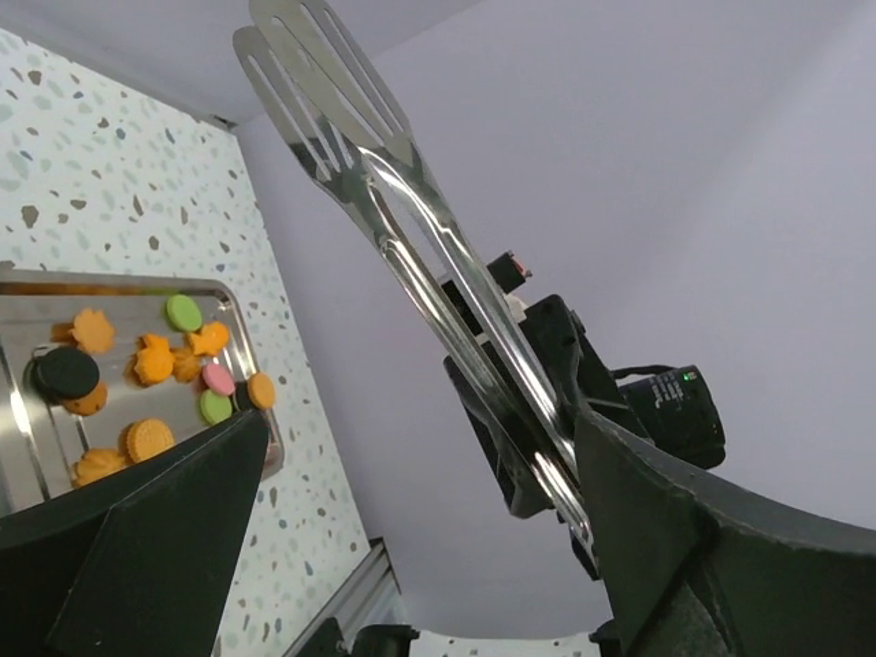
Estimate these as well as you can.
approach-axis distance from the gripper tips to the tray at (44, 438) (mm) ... 142
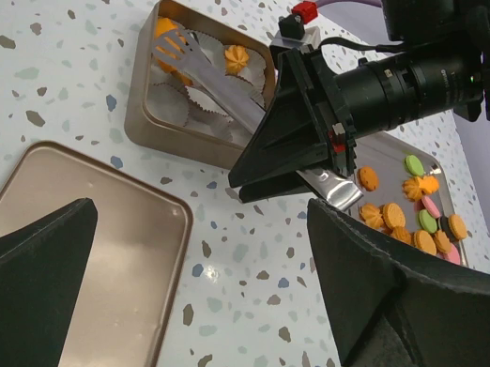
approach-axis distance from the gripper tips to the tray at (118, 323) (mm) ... 20
